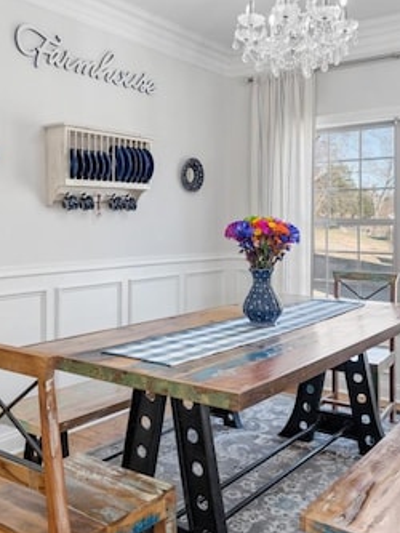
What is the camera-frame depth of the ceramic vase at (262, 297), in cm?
264.1
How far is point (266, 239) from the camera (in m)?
2.604
